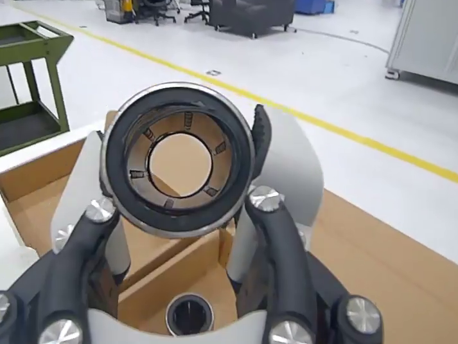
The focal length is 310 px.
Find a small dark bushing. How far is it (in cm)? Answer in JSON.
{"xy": [188, 313], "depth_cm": 33.9}
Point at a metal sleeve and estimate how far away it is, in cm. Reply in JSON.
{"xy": [178, 218], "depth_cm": 10.8}
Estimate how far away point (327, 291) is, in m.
0.075
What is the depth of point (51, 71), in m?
0.959
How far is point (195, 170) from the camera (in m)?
0.573
